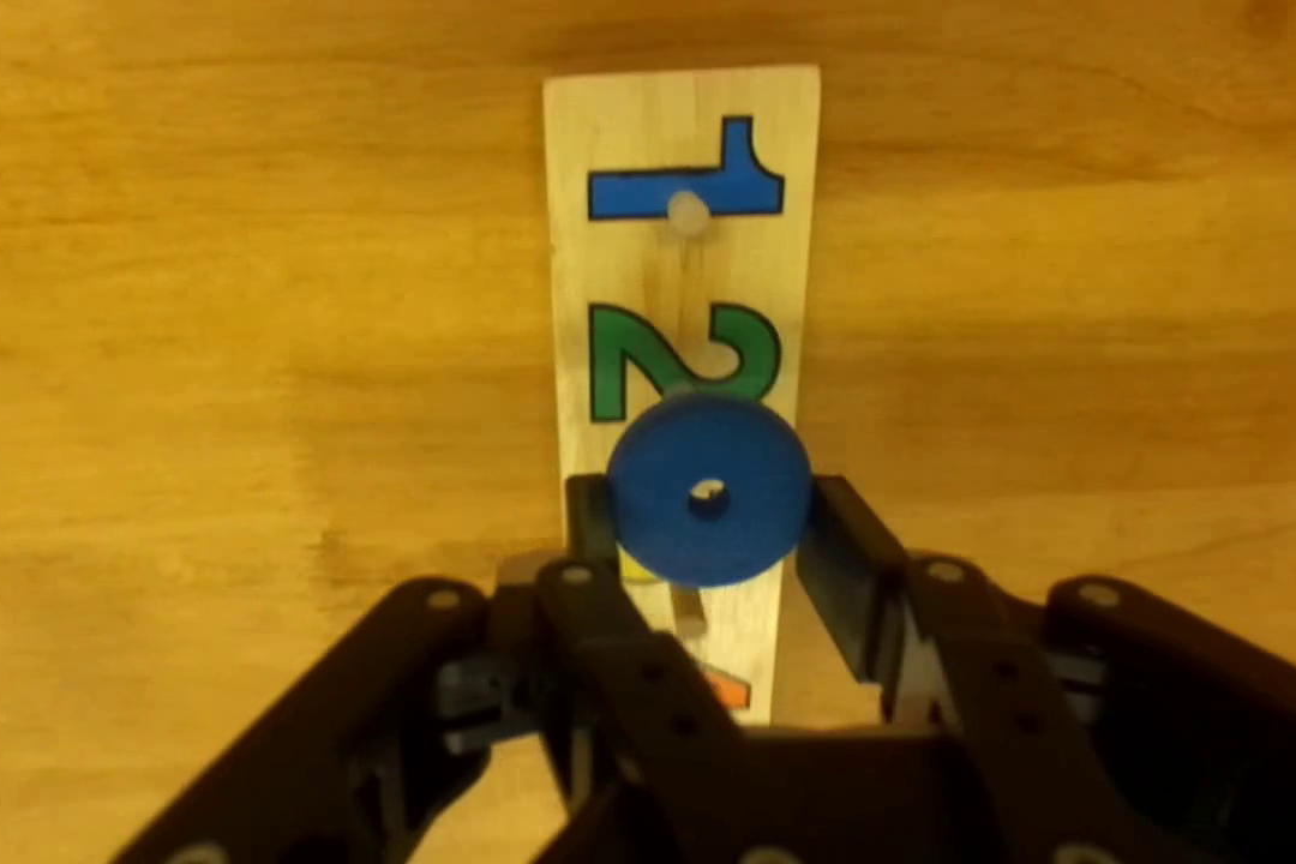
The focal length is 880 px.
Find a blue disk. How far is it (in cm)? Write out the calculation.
Location: (705, 442)
Edge pixels: (697, 393), (726, 583)
Size in pixels = √((726 - 697)² + (583 - 393)²) = 192 px
Actual size ≈ 3.6 cm
Distance = focal length × actual size / size in pixels = 880 × 3.6 / 192 = 16.5 cm
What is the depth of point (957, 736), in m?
0.093
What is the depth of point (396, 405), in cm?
20.9
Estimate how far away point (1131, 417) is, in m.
0.209
